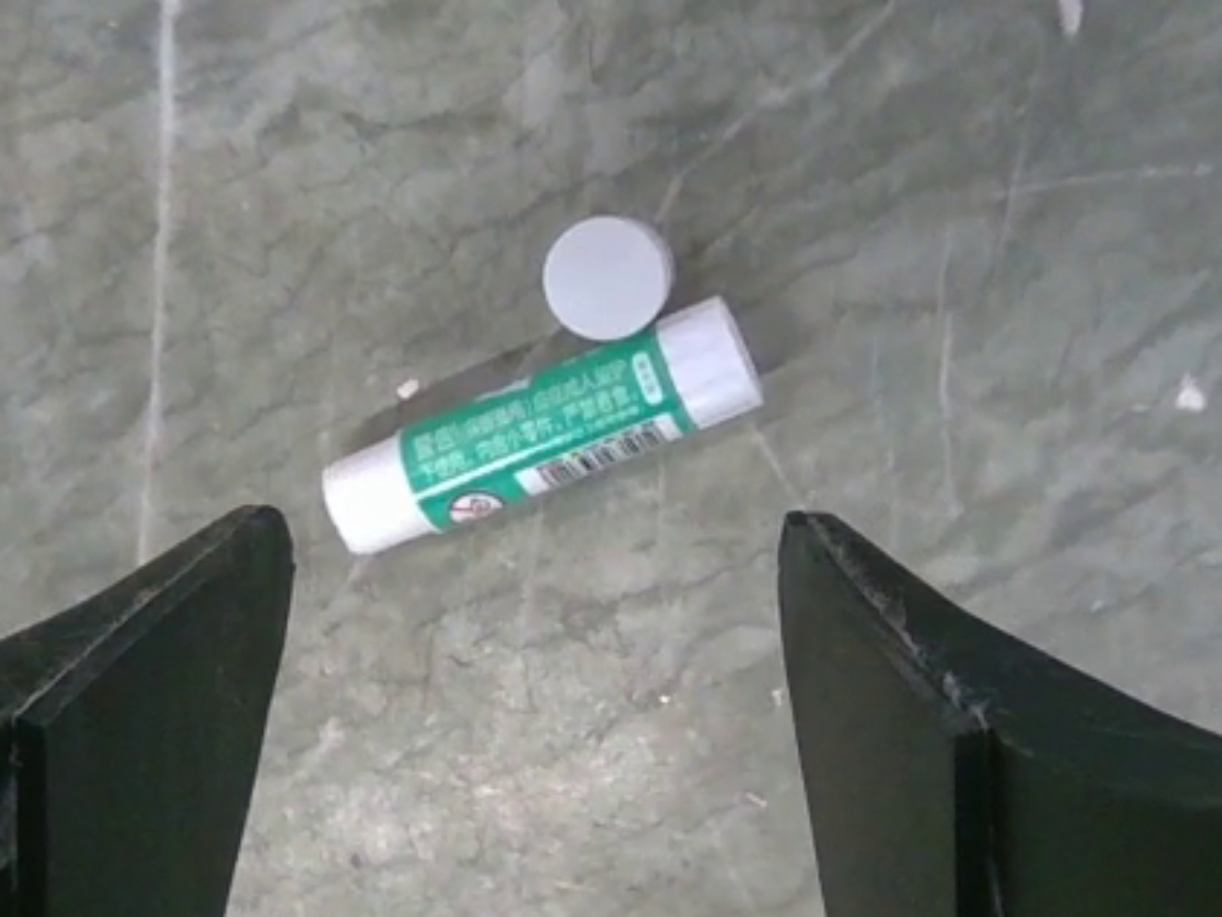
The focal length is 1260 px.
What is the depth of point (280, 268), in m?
0.23
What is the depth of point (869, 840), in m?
0.10
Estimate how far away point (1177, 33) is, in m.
0.20
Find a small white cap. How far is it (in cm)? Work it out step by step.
Location: (608, 268)
Edges: (544, 278), (671, 278)
Span in the image = 671 - 544 = 127 px
Real span ≈ 2.0 cm
Distance = focal length · real span / span in the image = 1260 · 2.0 / 127 = 19.8 cm
